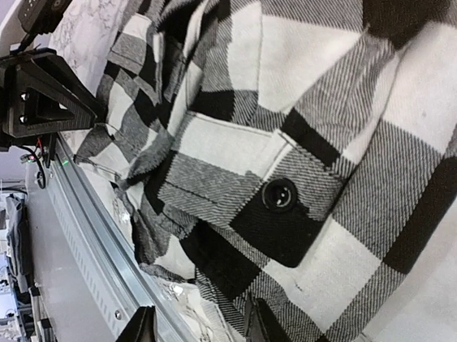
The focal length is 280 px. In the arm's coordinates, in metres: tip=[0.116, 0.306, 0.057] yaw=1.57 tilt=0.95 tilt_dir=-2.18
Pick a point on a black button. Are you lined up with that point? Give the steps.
Black button: at (279, 193)
Where the gripper would land if lowered vertically: (242, 297)
Offset right in the image ≈ 0.021 m
Offset up in the image ≈ 0.046 m
Image right, in the arm's axes = (cos(yaw), sin(yaw)) = (cos(1.57), sin(1.57)) = (0.001, 1.000)
Image up, in the arm's axes = (-sin(yaw), cos(yaw)) = (-1.000, 0.001)
Move = offset right × image right + offset up × image up = 0.021 × (0.001, 1.000) + 0.046 × (-1.000, 0.001) = (-0.046, 0.021) m
Goal = tip + move = (0.116, 0.306) + (-0.046, 0.021) = (0.070, 0.327) m
Length of the move = √((-0.046)² + 0.021²) = 0.051 m
Lined up (within 0.02 m)? 0.051 ≥ 0.02, so no
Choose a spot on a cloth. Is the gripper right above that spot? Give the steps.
Cloth: at (275, 144)
Where the gripper would land if lowered vertically: (242, 297)
Offset right in the image ≈ 0.020 m
Offset up in the image ≈ 0.063 m
Image right, in the arm's axes = (cos(yaw), sin(yaw)) = (cos(1.57), sin(1.57)) = (0.001, 1.000)
Image up, in the arm's axes = (-sin(yaw), cos(yaw)) = (-1.000, 0.001)
Move = offset right × image right + offset up × image up = 0.020 × (0.001, 1.000) + 0.063 × (-1.000, 0.001) = (-0.063, 0.020) m
Goal = tip + move = (0.116, 0.306) + (-0.063, 0.020) = (0.053, 0.326) m
Length of the move = √((-0.063)² + 0.020²) = 0.066 m
Lined up (within 0.02 m)? 0.066 ≥ 0.02, so no
